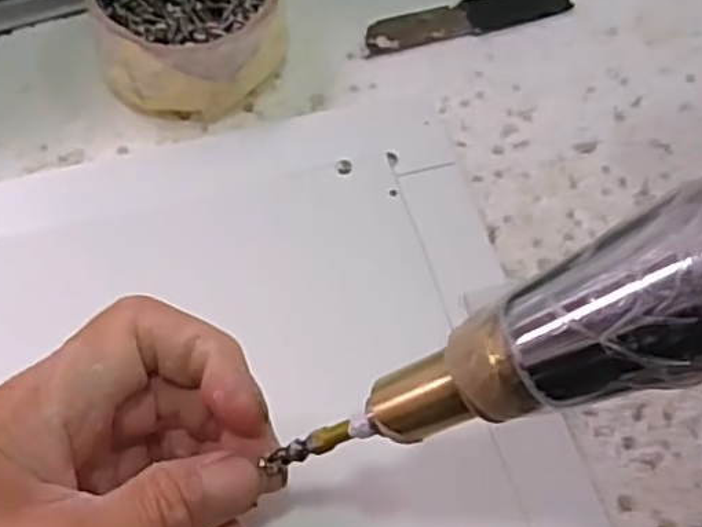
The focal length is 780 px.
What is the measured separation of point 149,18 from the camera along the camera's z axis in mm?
353

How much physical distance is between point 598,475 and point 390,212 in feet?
0.431

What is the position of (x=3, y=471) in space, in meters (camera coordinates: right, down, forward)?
(-0.089, 0.053, 0.186)

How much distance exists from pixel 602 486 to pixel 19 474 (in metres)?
0.207

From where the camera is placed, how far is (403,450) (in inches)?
10.78

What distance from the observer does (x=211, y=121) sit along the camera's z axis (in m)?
0.358

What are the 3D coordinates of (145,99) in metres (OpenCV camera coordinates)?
(-0.093, -0.070, 0.351)

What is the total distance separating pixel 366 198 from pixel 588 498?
5.77 inches

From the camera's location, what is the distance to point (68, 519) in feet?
0.597

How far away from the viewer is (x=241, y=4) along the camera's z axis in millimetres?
356

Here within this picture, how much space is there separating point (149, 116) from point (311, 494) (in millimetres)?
192

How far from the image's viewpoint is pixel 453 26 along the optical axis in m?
0.391

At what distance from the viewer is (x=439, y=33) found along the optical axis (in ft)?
1.276

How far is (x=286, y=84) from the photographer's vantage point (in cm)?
37.3

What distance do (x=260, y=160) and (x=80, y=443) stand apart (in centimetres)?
16.9

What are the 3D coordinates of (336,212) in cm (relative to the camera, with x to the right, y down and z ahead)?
(-0.7, -1.9, 33.2)

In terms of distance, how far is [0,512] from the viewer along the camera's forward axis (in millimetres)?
180
